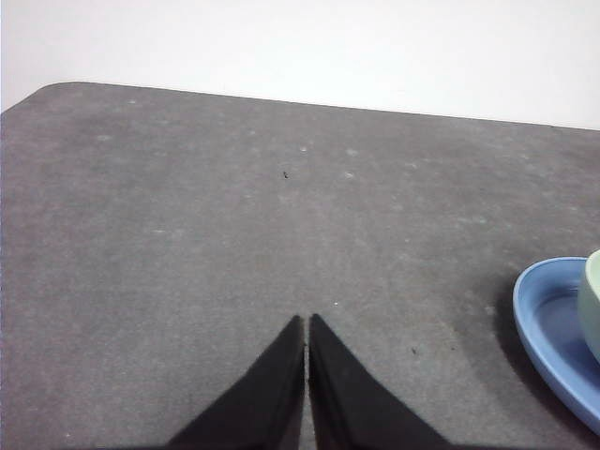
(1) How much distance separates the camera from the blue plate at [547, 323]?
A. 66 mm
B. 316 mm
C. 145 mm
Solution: B
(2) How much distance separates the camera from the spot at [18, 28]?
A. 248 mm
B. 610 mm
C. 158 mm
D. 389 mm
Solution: B
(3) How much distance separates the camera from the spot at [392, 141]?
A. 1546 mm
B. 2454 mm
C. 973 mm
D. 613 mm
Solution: D
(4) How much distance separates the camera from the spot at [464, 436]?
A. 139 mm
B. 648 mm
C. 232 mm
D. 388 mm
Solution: C
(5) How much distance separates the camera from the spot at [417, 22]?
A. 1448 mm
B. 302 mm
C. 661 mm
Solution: C
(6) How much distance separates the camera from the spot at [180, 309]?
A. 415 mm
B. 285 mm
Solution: B
